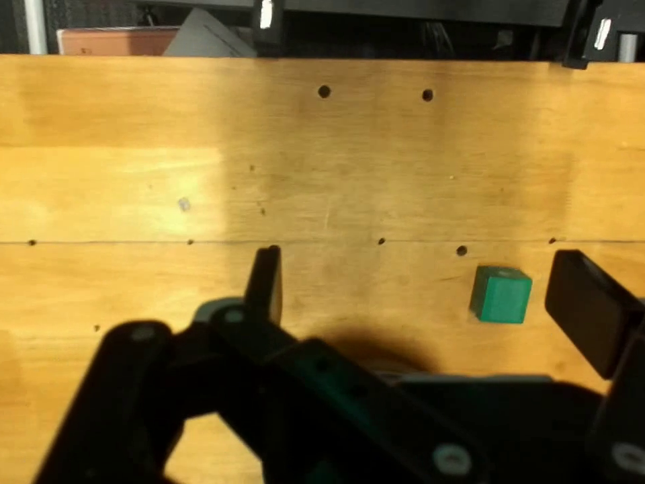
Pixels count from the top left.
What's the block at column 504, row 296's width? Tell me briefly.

The width across the block at column 504, row 296 works out to 4.5 cm.

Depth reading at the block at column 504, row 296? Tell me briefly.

The block at column 504, row 296 appears at a camera distance of 40.2 cm.

